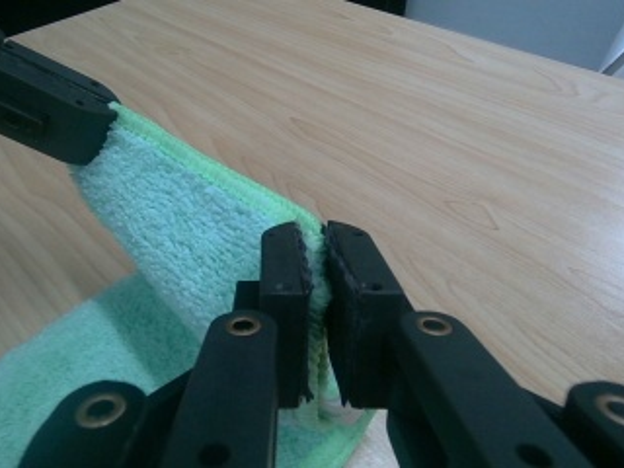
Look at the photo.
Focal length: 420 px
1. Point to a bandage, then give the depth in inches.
Can't see any bandage
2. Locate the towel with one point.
(x=178, y=223)
